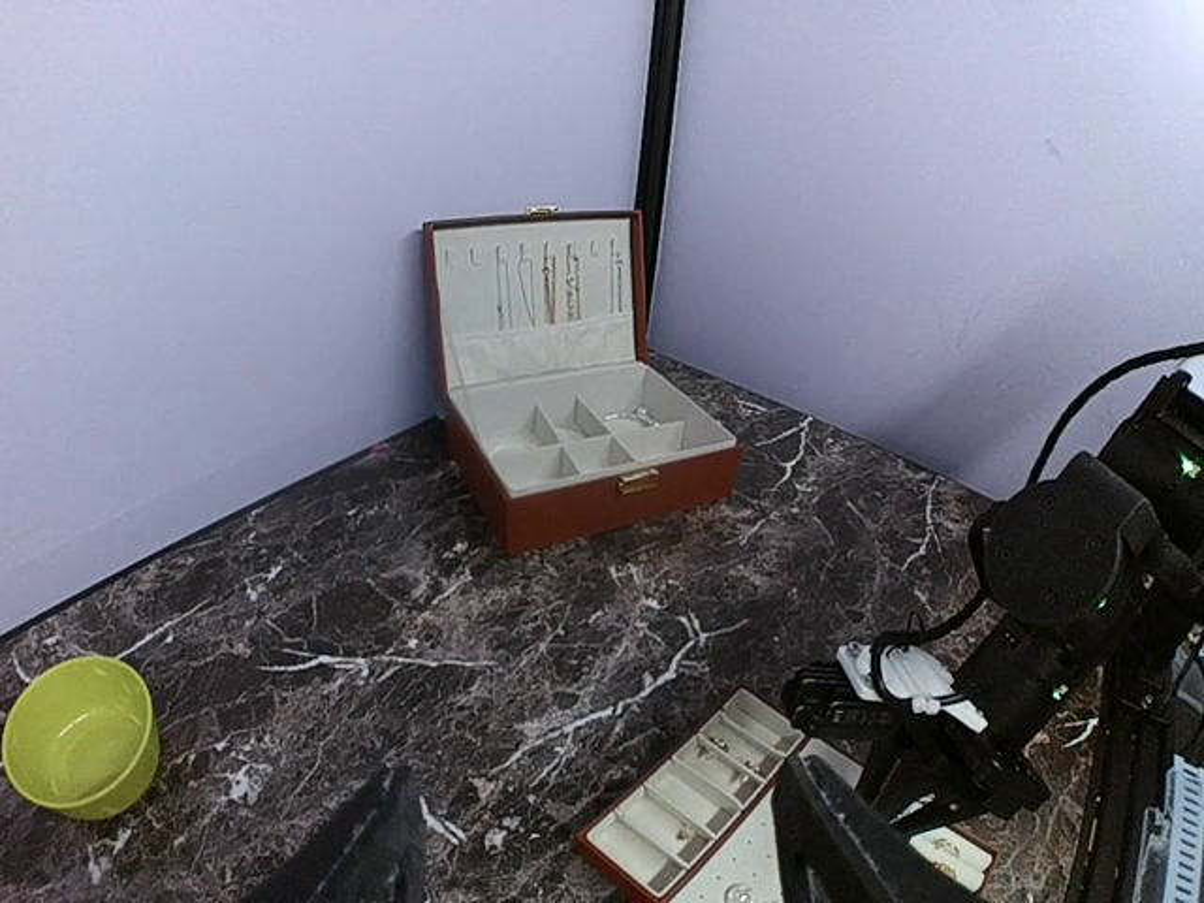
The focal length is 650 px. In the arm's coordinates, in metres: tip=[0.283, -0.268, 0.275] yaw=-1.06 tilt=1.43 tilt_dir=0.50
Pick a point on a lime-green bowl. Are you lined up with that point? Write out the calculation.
Lime-green bowl: at (81, 738)
Where the gripper would land if it went straight down: below the image
Offset right in the image ≈ -0.319 m
Offset up in the image ≈ 0.109 m
Image right, in the arm's axes = (cos(yaw), sin(yaw)) = (cos(-1.06), sin(-1.06)) = (0.489, -0.872)
Image up, in the arm's axes = (-sin(yaw), cos(yaw)) = (0.872, 0.489)
Move = offset right × image right + offset up × image up = -0.319 × (0.489, -0.872) + 0.109 × (0.872, 0.489) = (-0.061, 0.331) m
Target = tip + move = (0.283, -0.268) + (-0.061, 0.331) = (0.222, 0.063) m
Length of the move = √((-0.061)² + 0.331²) = 0.337 m
Lined up (within 0.02 m)? 0.337 ≥ 0.02, so no
